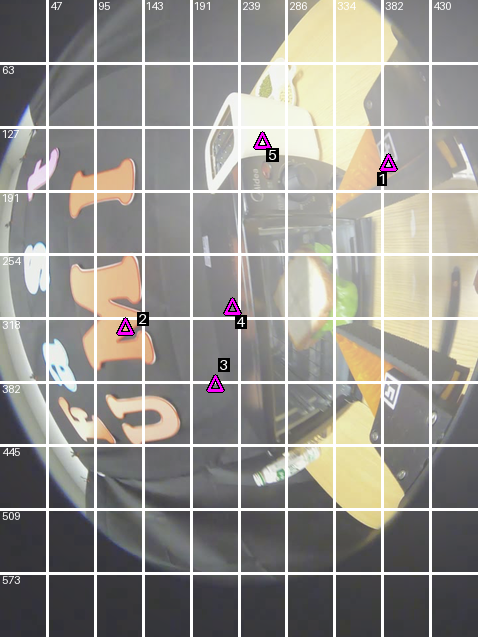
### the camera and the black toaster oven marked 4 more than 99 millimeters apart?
yes

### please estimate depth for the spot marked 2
About 595 millimeters from the camera.

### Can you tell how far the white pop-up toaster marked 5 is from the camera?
Around 205 millimeters.

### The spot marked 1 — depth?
Roughly 47 millimeters from the viewpoint.

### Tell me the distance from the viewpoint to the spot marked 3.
Estimated at 751 millimeters.

